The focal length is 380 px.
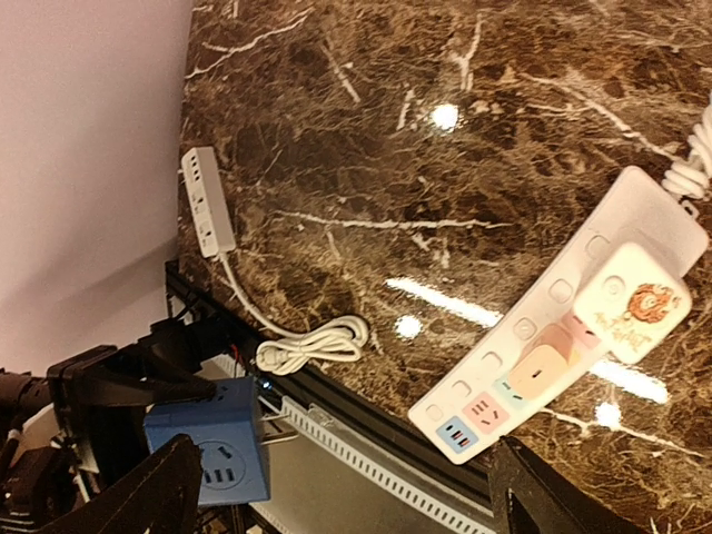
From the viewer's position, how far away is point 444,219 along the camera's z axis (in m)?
0.324

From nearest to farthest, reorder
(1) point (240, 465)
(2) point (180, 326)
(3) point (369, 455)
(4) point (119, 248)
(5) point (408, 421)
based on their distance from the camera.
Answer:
(1) point (240, 465)
(5) point (408, 421)
(3) point (369, 455)
(2) point (180, 326)
(4) point (119, 248)

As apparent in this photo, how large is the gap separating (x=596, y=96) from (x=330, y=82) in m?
0.256

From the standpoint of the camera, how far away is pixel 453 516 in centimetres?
38.1

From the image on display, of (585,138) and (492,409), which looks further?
(492,409)

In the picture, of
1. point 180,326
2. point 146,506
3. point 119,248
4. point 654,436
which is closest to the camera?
point 146,506

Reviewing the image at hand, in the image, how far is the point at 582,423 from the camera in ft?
0.895

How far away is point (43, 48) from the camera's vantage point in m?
0.377

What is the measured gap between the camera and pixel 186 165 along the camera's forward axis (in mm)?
519

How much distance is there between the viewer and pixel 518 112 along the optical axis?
10.22 inches

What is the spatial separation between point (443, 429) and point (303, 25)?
45.1 cm

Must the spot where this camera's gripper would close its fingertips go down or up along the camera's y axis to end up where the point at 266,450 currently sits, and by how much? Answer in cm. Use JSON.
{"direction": "down", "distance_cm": 5.4}

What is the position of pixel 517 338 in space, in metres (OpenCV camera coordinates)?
(0.133, 0.055, 0.271)

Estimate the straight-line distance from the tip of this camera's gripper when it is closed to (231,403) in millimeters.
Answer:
114

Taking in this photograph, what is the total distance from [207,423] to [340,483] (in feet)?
1.356

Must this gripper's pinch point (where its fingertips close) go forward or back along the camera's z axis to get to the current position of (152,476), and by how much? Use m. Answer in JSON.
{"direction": "back", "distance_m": 0.026}

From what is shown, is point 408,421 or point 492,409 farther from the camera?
point 408,421

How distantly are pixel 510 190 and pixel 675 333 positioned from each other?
17.8cm

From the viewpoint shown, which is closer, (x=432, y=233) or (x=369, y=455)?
(x=432, y=233)

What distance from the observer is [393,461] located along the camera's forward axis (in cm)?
42.4

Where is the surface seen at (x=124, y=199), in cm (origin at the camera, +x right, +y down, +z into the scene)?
(-38.8, -11.9, 58.4)

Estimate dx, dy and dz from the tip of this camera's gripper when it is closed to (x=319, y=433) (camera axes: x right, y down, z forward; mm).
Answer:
(-36, 179, 404)

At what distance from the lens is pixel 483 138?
0.932ft

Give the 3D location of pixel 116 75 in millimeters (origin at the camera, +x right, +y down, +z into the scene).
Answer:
(-370, -311, 485)

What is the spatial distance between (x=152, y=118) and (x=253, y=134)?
0.256 metres

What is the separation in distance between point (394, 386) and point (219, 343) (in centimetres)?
29.5

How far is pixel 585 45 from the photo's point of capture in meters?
0.211
